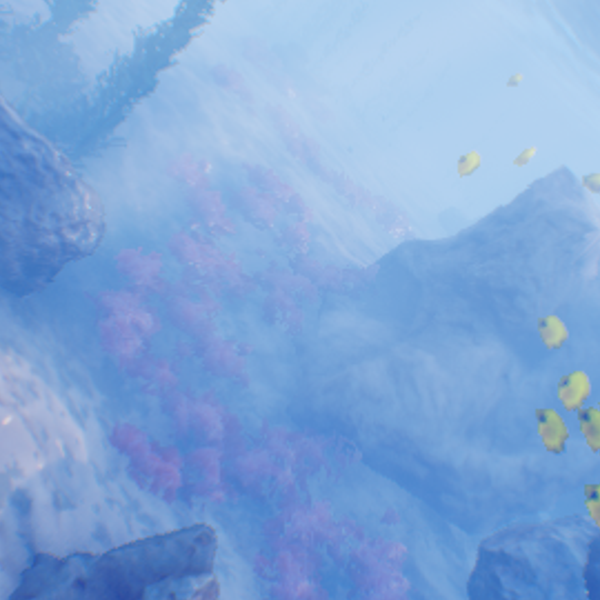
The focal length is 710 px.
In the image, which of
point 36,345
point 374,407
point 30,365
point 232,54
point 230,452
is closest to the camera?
point 30,365

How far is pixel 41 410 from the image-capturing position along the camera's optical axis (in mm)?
10906

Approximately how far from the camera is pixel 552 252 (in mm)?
17014

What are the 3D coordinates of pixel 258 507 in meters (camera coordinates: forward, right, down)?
(14.94, -0.73, 4.19)

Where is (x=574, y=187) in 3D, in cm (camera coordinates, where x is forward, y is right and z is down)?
(1947, 793, -323)

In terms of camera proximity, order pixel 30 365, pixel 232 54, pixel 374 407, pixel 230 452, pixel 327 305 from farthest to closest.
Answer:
pixel 232 54
pixel 327 305
pixel 374 407
pixel 230 452
pixel 30 365

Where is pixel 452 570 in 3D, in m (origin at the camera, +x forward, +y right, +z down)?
(16.03, 3.50, 6.00)

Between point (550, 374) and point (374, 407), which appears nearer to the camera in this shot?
point (374, 407)

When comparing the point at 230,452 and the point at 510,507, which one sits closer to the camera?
the point at 230,452

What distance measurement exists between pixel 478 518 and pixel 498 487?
3.52 feet

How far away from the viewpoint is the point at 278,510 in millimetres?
14766

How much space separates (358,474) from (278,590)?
414 cm

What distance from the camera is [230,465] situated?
15.5 meters

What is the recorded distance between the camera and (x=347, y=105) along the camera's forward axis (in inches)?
2035

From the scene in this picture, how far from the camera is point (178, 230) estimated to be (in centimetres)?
1947

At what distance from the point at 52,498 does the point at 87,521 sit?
0.70 meters

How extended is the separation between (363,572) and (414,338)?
594 cm

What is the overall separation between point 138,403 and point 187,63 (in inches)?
648

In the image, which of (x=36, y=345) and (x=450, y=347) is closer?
(x=36, y=345)

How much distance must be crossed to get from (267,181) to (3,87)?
28.6ft

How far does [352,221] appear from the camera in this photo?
2758 centimetres

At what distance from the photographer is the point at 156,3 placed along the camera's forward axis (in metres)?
30.5

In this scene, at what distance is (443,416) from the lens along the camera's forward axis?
16.6 metres
